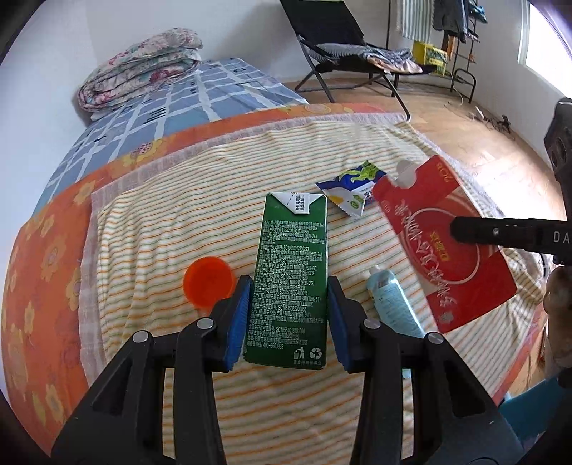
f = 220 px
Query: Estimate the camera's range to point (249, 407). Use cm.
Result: I'd say 12.7 cm.
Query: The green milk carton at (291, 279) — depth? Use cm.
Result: The green milk carton at (291, 279) sits about 11.1 cm away.
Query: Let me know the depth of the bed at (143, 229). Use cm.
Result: I'd estimate 22.9 cm.
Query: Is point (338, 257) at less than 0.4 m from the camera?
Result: Yes
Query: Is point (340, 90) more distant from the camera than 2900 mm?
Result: No
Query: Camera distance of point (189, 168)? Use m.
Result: Close to 0.294 m.
